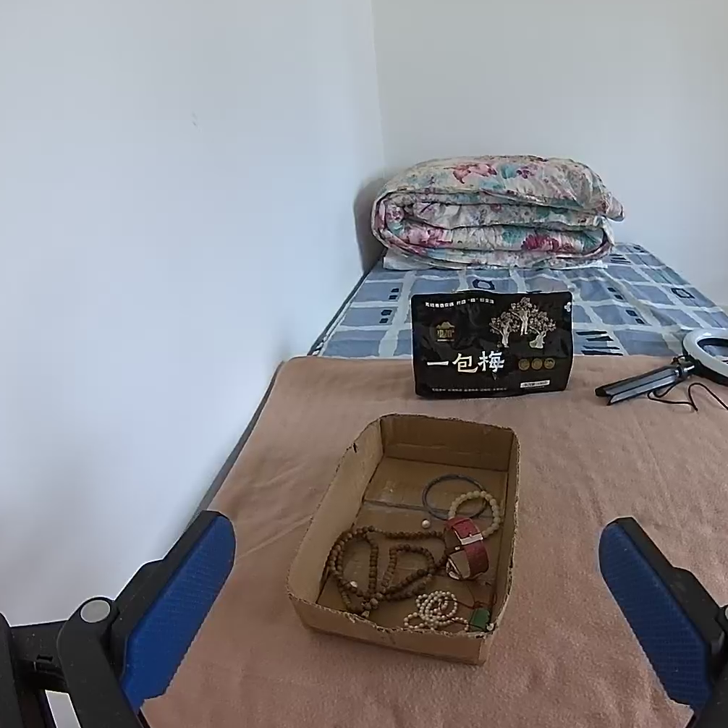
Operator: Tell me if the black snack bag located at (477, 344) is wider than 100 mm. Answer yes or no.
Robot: yes
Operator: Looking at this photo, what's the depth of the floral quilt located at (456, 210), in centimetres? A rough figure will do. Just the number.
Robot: 120
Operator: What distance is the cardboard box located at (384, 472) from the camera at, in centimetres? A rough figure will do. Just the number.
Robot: 52
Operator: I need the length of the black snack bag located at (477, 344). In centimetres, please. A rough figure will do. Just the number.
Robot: 23
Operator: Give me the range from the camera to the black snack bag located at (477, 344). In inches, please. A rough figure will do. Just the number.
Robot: 25
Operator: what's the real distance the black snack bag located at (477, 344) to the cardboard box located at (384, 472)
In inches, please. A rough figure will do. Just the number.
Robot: 9
